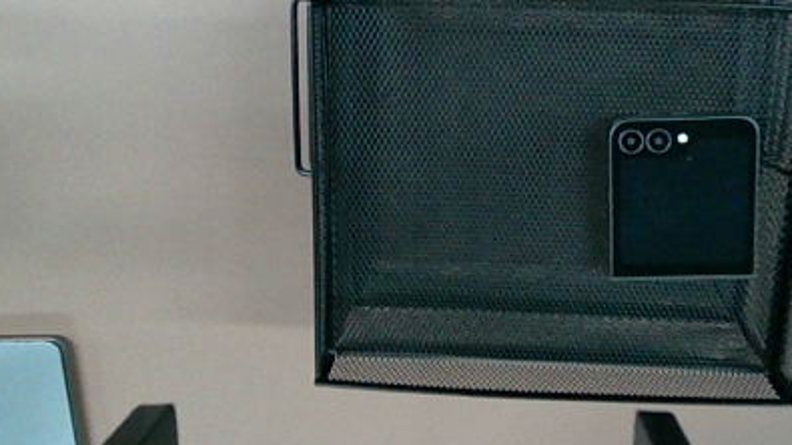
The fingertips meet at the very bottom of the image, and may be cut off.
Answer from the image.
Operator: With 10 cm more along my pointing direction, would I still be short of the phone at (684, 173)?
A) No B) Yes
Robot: B)
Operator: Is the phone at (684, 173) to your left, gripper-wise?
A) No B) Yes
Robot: A)
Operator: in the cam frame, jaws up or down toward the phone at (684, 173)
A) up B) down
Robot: A)
